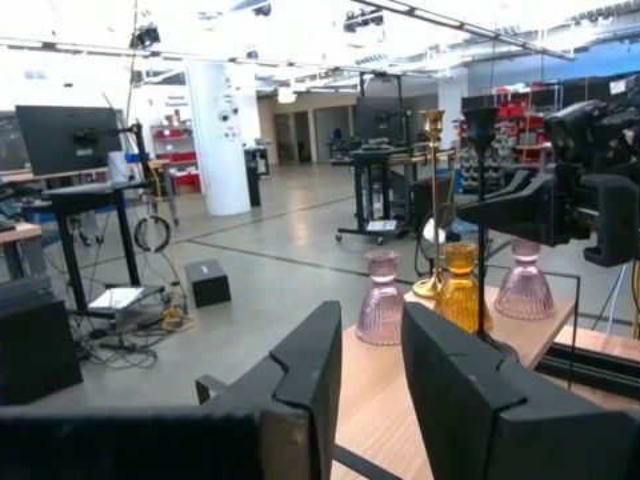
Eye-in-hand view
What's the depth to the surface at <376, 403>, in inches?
It's about 14.4 in away.
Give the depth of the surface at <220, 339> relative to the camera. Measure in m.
The camera is 2.754 m from the surface at <220, 339>.
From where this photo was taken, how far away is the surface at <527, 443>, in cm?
5.0 cm or so.
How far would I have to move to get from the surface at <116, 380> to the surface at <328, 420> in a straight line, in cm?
Around 266.6 cm.
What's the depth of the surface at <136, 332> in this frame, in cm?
Its depth is about 294.3 cm.
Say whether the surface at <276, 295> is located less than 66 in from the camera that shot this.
no
